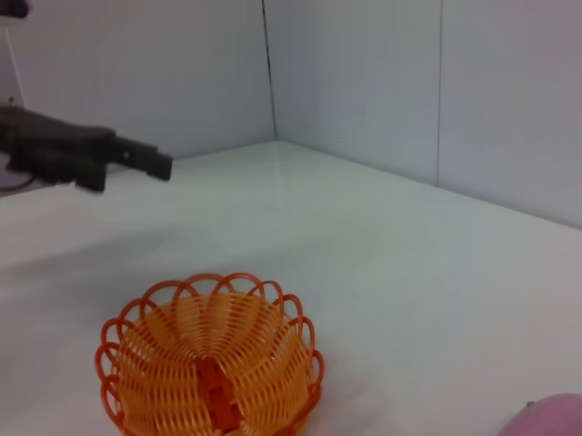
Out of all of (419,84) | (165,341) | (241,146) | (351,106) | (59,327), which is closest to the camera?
(165,341)

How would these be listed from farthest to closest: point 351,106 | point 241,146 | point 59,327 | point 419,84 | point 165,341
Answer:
point 241,146
point 351,106
point 419,84
point 59,327
point 165,341

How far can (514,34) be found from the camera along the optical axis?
1.865ft

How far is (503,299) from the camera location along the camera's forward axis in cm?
44.7

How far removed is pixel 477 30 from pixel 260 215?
0.32 metres

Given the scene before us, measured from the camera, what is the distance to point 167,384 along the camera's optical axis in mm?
355

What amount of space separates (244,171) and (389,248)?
37.9 centimetres

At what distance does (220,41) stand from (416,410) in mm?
792

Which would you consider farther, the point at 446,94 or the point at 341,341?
the point at 446,94

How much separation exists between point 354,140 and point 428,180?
16.5cm

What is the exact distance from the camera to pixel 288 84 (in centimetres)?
98.2

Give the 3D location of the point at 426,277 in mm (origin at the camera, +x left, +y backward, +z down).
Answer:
(-116, -491, 52)

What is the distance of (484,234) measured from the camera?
569 mm

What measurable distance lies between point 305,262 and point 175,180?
0.39m

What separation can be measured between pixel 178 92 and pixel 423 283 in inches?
24.91

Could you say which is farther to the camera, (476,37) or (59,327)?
(476,37)

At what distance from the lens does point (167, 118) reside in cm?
95.8

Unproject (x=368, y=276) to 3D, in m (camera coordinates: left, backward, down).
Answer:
(-0.065, -0.502, 0.052)

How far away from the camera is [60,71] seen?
85.1cm

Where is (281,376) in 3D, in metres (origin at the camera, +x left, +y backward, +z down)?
(0.010, -0.350, 0.100)

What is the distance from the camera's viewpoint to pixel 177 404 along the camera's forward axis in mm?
343

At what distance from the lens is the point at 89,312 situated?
480mm

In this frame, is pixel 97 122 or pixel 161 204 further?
pixel 97 122
